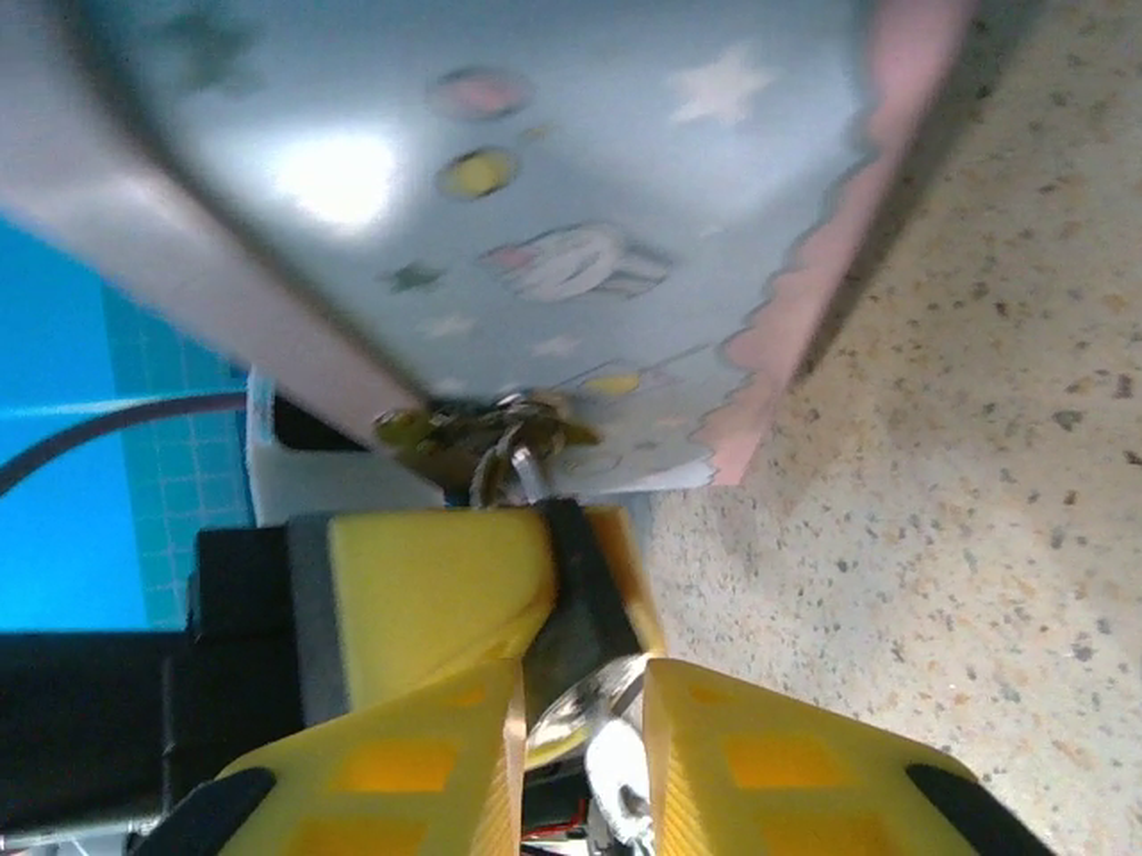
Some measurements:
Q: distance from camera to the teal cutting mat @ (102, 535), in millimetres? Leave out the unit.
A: 705
